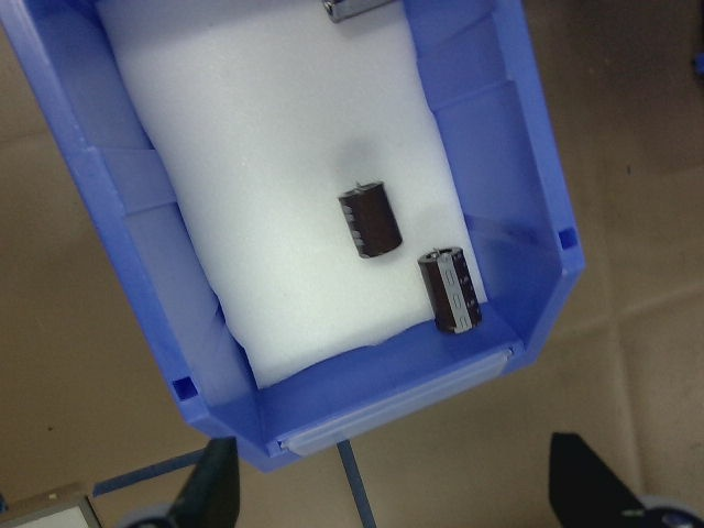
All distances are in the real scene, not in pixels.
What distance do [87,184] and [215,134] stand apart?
0.120 meters

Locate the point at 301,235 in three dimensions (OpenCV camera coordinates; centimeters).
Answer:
(-3.6, -1.8, 33.6)

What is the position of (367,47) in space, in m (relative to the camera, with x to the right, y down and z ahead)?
(0.007, -0.132, 0.313)

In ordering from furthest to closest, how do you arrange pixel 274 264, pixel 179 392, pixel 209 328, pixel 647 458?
pixel 647 458 → pixel 274 264 → pixel 209 328 → pixel 179 392

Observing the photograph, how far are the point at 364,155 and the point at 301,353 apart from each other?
13.8cm

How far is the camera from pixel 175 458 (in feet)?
1.225

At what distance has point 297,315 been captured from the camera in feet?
1.122

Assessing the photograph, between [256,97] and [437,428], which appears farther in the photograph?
[437,428]

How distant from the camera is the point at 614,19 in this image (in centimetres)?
36.5

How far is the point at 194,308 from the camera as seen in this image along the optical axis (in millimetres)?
268

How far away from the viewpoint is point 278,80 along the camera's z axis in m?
0.312

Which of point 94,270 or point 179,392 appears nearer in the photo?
point 179,392

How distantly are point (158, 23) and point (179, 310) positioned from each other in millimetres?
171

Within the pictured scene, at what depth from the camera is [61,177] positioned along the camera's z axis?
323 mm

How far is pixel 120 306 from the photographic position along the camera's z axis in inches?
13.51

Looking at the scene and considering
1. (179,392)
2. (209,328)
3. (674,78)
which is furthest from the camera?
(674,78)

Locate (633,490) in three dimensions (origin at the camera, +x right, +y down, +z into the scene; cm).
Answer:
(24.3, 20.0, 44.5)

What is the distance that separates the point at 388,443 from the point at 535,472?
13.1 centimetres

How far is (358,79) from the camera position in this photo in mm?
316

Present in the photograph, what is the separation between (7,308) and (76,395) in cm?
7.4

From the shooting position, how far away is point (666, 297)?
0.415 m

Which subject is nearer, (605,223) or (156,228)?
(156,228)

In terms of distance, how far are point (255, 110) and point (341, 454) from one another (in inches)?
10.28
